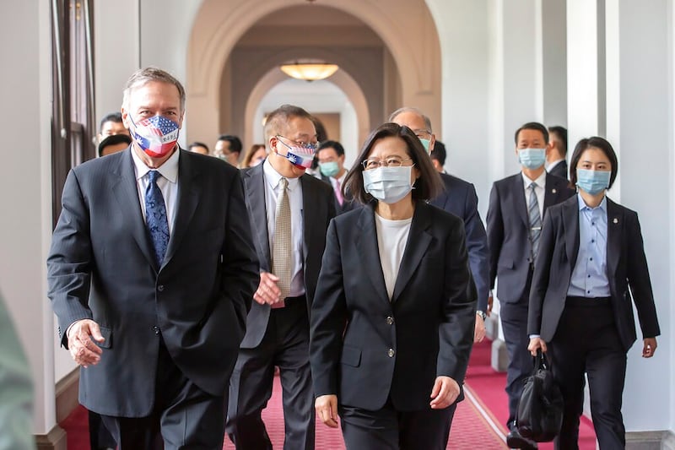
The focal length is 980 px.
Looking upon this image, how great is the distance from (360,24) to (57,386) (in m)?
14.1

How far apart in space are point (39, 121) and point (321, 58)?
49.4 ft

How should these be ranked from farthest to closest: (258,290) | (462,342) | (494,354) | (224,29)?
(224,29) > (494,354) > (258,290) > (462,342)

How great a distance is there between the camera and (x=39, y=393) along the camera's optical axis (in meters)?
5.43

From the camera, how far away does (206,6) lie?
14.8 metres

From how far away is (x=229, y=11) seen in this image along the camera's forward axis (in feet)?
48.0

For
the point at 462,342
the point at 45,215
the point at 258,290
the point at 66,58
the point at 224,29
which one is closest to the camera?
the point at 462,342

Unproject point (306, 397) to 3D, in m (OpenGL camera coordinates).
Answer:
(-0.14, -0.81, -4.62)

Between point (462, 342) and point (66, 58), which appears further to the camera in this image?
point (66, 58)

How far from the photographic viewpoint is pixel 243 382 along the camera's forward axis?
15.3ft

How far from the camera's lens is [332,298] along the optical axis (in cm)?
344

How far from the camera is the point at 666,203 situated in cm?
552

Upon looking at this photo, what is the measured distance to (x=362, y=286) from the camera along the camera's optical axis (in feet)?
11.1

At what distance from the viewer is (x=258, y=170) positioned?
15.9 feet

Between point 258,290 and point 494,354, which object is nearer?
point 258,290

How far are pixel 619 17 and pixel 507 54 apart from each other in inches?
132

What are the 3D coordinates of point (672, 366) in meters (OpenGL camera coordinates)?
(1.89, -0.80, -5.55)

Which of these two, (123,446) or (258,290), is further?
(258,290)

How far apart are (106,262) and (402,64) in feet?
38.3

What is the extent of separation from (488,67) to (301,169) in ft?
17.2

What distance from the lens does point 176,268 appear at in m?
3.29

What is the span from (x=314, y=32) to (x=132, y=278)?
54.7 ft

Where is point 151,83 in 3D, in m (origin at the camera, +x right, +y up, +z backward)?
(-0.64, 0.49, -3.38)
